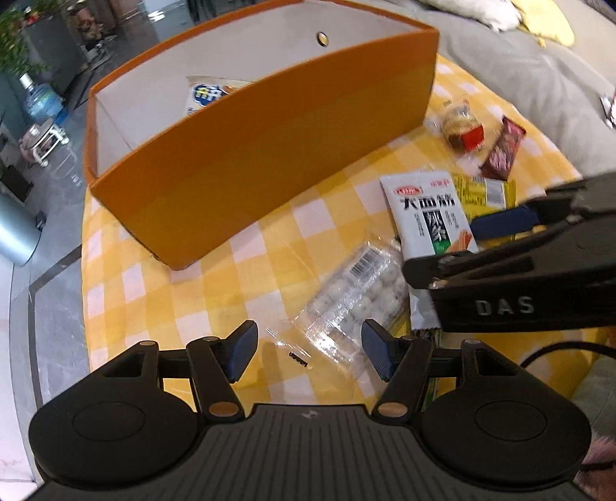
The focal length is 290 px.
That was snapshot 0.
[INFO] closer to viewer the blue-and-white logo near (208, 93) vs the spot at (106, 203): the spot at (106, 203)
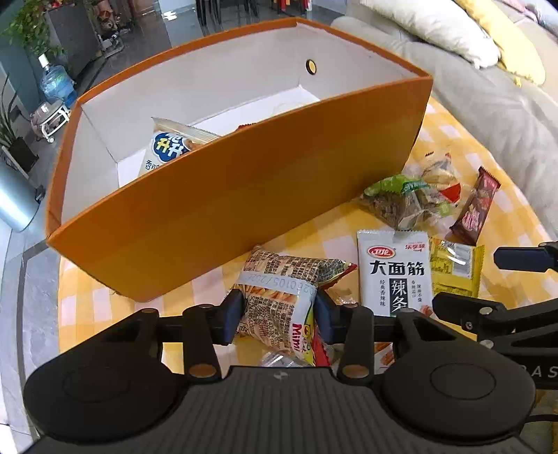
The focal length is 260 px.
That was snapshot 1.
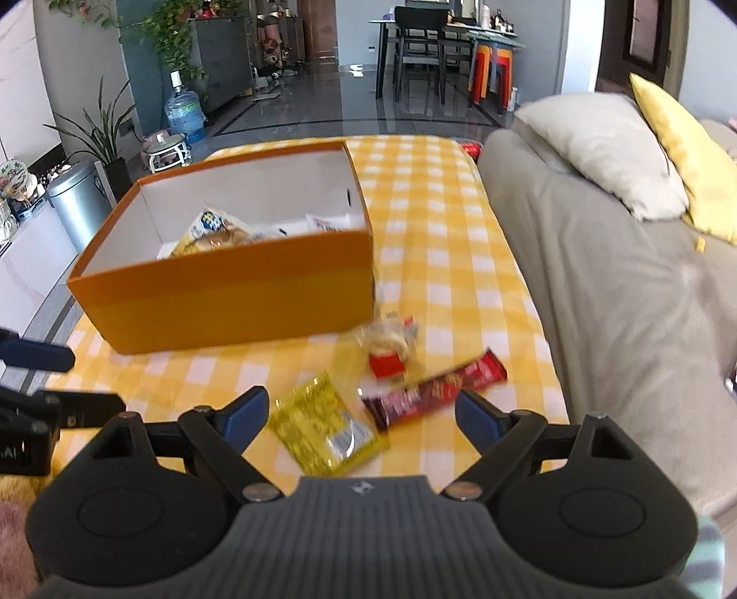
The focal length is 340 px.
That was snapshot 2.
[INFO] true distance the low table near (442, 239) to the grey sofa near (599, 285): 26.2cm
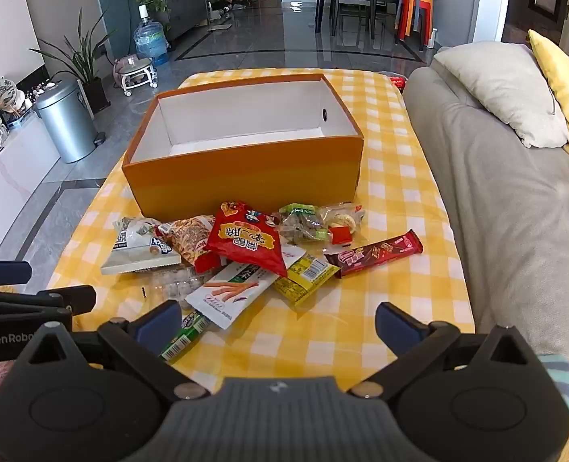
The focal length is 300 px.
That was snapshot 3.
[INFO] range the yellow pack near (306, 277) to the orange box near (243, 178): 13.9cm
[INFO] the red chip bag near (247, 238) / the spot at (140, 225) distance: 13.4cm
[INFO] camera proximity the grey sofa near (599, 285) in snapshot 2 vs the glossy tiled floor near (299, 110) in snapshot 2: the grey sofa
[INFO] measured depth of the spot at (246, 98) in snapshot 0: 14.4cm
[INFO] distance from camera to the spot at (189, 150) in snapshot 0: 14.7cm
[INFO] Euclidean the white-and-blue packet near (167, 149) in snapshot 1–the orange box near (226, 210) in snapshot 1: 9.1cm
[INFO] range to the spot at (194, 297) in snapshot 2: 27.5cm
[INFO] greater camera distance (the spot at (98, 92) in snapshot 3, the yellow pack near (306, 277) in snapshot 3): the spot at (98, 92) in snapshot 3
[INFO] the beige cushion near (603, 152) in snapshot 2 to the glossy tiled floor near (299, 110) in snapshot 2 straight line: 245.9cm
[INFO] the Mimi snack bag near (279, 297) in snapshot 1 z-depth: 13.2cm
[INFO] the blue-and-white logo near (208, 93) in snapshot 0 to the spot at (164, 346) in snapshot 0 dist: 22.8cm
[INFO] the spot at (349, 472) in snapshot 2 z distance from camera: 24.0cm
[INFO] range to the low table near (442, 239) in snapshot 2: 43.3cm
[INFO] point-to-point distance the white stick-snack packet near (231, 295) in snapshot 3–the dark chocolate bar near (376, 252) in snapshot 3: 17.6cm
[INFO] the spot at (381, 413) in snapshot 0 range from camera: 6.0cm
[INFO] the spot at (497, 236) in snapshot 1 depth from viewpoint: 20.6cm
